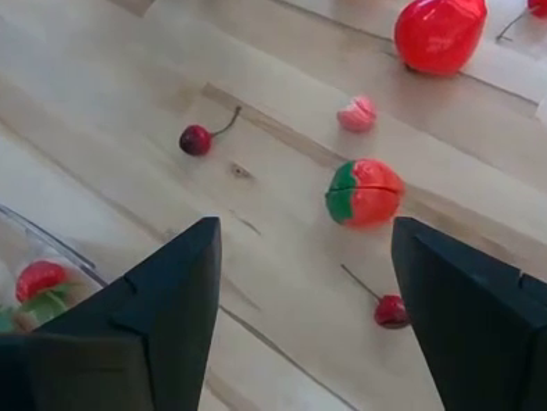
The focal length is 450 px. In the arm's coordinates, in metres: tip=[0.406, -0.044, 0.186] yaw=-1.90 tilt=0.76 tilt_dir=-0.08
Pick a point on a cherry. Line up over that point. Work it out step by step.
Cherry: at (197, 139)
Spot straight below the gripper: (363, 298)
Offset right in the image ≈ -0.109 m
Offset up in the image ≈ 0.111 m
Image right, in the arm's axes = (cos(yaw), sin(yaw)) = (cos(-1.90), sin(-1.90)) = (-0.323, -0.946)
Image up, in the arm's axes = (-sin(yaw), cos(yaw)) = (0.946, -0.323)
Move = offset right * image right + offset up * image up = -0.109 * (-0.323, -0.946) + 0.111 * (0.946, -0.323) = (0.140, 0.067) m
New position = tip + move = (0.406, -0.044) + (0.140, 0.067) = (0.546, 0.023) m
Distance to move = sqrt(0.140^2 + 0.067^2) = 0.155 m
Lined up already (within 0.02 m)? 0.155 >= 0.02, so no
